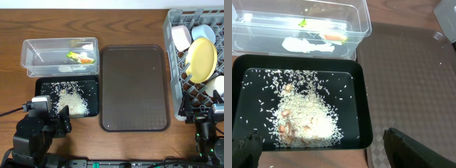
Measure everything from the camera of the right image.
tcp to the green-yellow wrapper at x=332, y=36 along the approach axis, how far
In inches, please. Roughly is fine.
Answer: 10 in
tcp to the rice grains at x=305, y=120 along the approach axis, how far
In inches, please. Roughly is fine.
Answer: 7 in
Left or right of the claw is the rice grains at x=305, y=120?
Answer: left
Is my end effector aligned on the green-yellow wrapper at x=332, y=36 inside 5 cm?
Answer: yep
